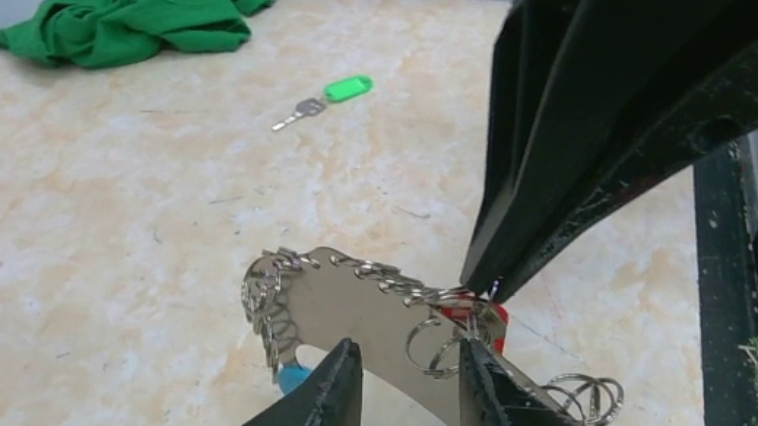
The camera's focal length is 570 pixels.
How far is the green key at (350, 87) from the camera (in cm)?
54.6
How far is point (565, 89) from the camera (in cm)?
11.6
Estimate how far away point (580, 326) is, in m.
0.332
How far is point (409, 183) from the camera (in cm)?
42.7
